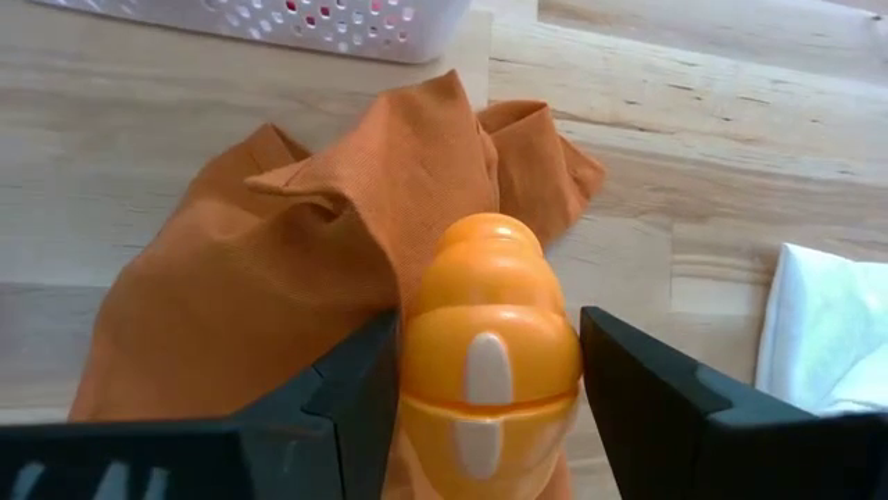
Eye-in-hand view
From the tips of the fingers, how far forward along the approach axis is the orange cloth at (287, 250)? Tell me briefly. The orange cloth is 35 millimeters ahead.
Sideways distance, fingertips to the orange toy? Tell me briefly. Approximately 3 millimeters to the left.
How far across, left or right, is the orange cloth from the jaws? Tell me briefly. It comes to 62 millimeters to the left.
